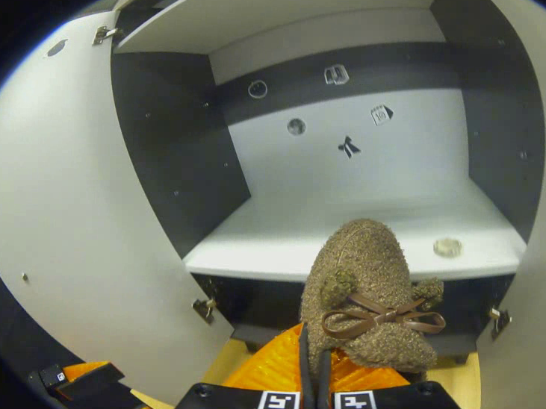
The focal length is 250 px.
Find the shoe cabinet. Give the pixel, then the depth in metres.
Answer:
(350,169), 0.460 metres

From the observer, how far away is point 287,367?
0.275ft

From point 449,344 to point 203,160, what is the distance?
0.57 m

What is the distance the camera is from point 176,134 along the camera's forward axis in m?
0.39

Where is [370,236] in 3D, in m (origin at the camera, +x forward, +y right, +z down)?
(0.137, 0.060, 0.022)

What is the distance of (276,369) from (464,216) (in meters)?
0.31

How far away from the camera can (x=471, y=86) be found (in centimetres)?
23.0

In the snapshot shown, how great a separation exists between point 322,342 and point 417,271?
159 millimetres

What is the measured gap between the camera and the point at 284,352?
9.8 cm

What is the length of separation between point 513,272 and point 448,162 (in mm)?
293

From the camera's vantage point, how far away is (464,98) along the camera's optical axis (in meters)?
0.28

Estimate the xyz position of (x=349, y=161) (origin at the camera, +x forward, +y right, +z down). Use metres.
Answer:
(0.452, 0.151, -0.100)

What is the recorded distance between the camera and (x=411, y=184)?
1.289ft

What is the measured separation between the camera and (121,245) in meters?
0.27

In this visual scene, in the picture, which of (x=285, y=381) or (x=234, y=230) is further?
(x=234, y=230)

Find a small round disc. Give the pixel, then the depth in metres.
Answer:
[447, 246], 0.212 metres

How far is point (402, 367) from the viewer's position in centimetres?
7.3

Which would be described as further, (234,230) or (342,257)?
(234,230)

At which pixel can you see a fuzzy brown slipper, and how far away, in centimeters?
[370, 292], 11.0 centimeters

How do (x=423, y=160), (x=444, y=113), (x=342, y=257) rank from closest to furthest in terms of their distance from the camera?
(x=342, y=257)
(x=444, y=113)
(x=423, y=160)
